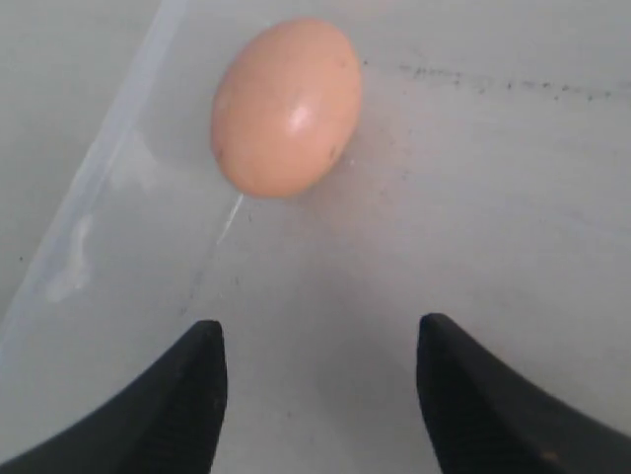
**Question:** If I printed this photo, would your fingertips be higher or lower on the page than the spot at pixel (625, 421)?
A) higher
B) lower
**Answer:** A) higher

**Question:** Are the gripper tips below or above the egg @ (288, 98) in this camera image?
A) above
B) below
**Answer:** B) below

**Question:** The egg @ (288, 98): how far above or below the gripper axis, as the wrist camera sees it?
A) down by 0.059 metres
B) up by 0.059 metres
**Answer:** B) up by 0.059 metres

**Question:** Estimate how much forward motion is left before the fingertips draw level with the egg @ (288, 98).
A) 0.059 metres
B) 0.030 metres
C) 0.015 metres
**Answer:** B) 0.030 metres

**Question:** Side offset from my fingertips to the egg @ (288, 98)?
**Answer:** Left by 0.008 metres.

